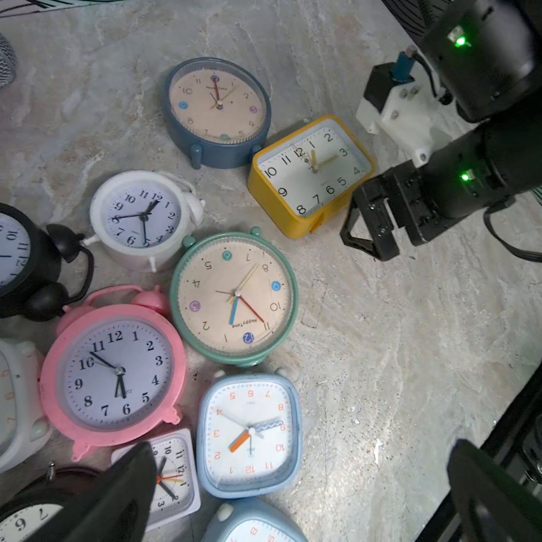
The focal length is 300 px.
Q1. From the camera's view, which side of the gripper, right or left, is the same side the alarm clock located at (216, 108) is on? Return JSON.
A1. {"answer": "left"}

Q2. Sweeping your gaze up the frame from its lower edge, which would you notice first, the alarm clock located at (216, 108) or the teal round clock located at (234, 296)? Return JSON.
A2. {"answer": "the teal round clock"}

